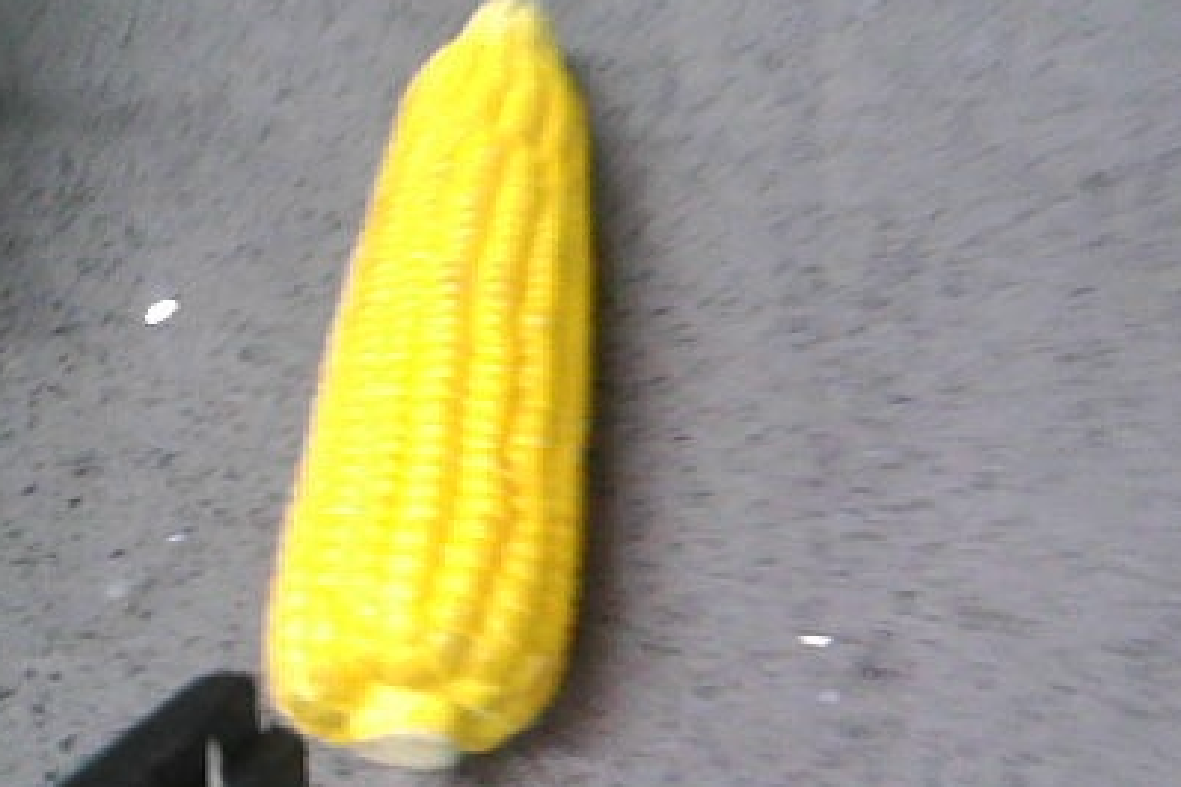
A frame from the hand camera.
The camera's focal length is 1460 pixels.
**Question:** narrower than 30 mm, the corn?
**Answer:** No.

